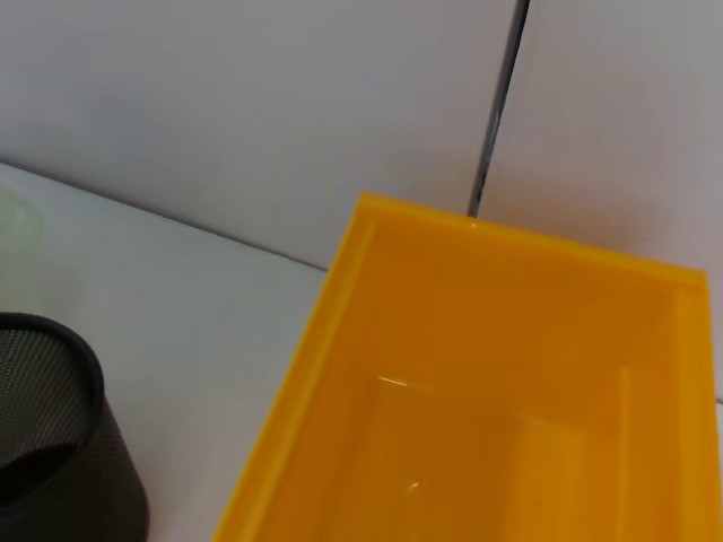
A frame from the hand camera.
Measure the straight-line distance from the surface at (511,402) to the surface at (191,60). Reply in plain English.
Measured point to point, the surface at (511,402) and the surface at (191,60) are 23.6 centimetres apart.

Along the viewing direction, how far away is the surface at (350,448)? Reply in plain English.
As far as I can tell, the surface at (350,448) is 34.2 centimetres from the camera.

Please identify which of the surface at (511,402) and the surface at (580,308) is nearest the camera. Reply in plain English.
In this photo, of the surface at (511,402) and the surface at (580,308), the one closer to the camera is the surface at (580,308).

